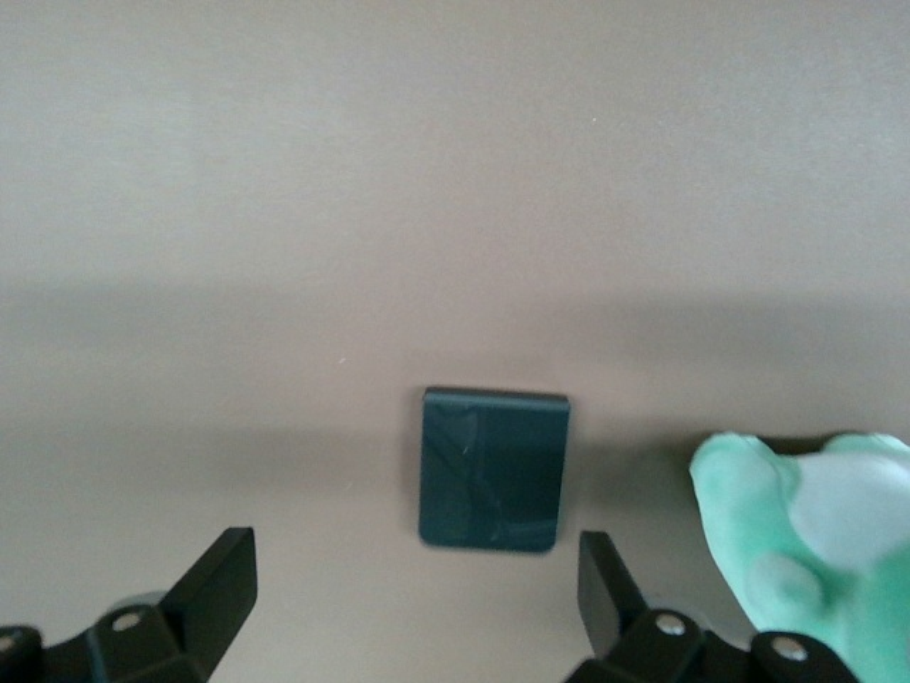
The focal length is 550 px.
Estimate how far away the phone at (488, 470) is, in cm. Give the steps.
True size ≈ 7.1 cm
Edges: (421, 466), (562, 475)
Size in the image = √((562 - 421)² + (475 - 466)²) = 141 px
Distance = focal length × true size / size in the image = 550 × 7.1 / 141 = 27.7 cm
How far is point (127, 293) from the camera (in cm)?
27.4
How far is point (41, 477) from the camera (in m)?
0.30
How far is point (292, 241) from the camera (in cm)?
26.5
